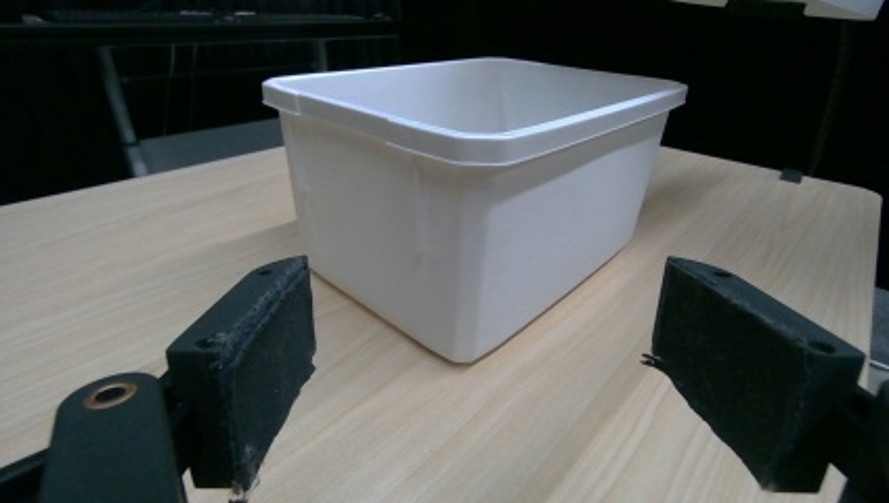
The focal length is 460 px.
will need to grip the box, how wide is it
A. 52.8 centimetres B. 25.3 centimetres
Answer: B
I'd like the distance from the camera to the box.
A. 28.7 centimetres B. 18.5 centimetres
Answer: B
